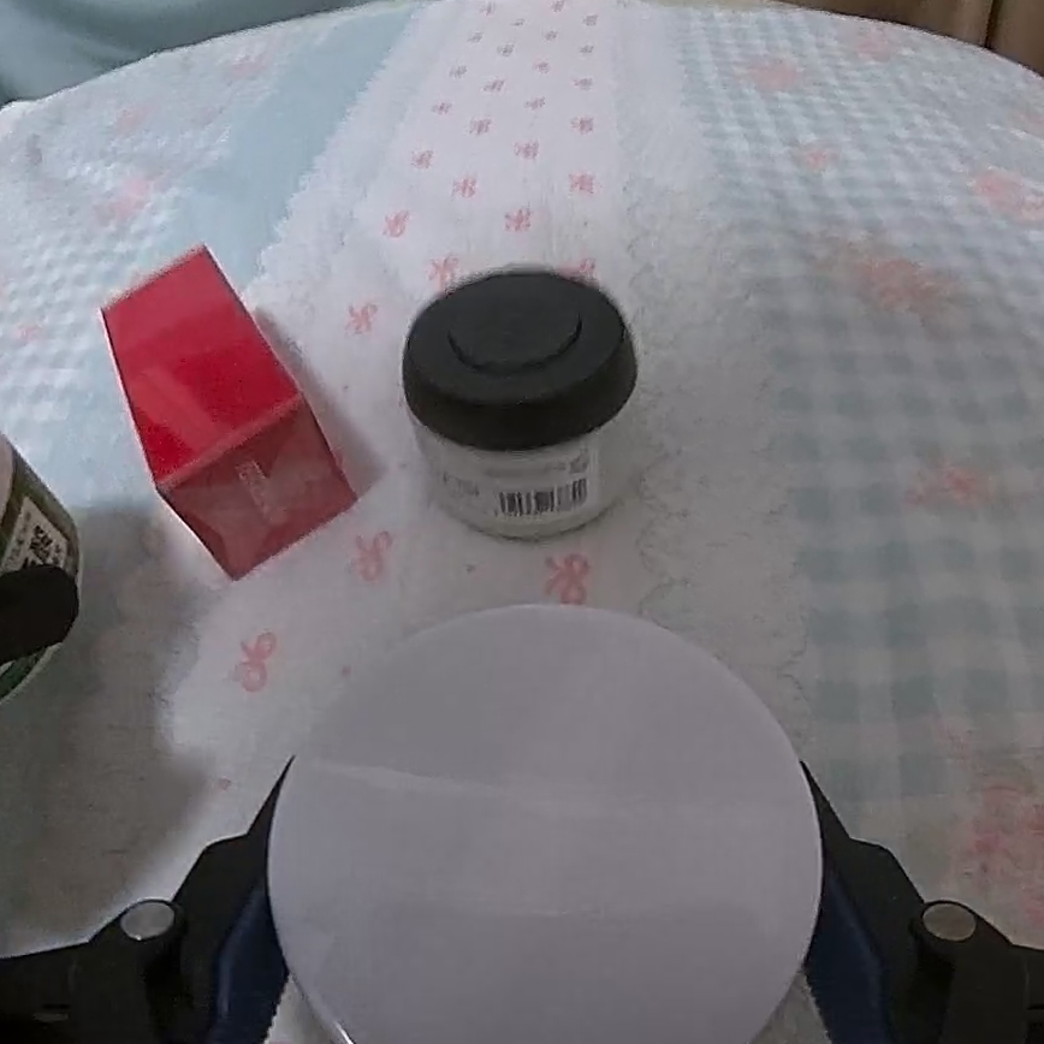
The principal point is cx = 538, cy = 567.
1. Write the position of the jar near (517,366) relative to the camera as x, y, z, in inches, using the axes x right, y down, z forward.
(-0.2, -1.7, 6.0)
